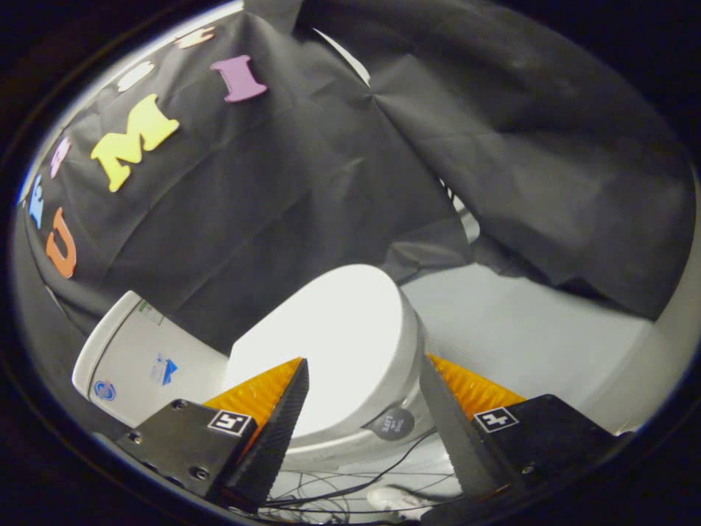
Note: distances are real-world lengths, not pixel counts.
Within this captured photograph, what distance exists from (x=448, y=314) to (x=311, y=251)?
25.12 inches

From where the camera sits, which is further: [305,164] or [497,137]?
[305,164]

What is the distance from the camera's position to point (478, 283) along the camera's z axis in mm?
794

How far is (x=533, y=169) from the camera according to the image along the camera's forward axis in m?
0.359

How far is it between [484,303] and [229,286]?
3.355 ft

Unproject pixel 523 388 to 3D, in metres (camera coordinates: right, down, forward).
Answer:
(0.394, 0.335, 0.358)

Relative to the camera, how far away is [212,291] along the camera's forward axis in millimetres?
931

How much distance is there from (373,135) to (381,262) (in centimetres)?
64.4

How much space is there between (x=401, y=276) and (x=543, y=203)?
0.777 m

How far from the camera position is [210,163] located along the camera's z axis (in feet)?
2.258

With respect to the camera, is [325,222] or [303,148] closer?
[303,148]

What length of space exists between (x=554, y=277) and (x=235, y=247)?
111.6cm

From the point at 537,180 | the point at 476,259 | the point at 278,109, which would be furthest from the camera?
the point at 476,259

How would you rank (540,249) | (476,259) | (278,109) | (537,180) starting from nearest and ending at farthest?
1. (537,180)
2. (540,249)
3. (278,109)
4. (476,259)

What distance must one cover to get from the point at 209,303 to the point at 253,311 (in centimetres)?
22.6

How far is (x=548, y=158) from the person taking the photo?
30.4cm

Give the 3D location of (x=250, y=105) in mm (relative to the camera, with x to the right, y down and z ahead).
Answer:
(-387, -672, 627)

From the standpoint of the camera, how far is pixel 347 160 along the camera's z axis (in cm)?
84.3

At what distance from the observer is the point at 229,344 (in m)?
1.083

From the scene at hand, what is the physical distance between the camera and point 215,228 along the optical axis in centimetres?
82.1

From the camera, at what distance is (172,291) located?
0.840m

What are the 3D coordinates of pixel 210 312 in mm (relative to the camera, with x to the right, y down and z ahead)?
(-676, 266, 969)

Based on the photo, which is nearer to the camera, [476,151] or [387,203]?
[476,151]
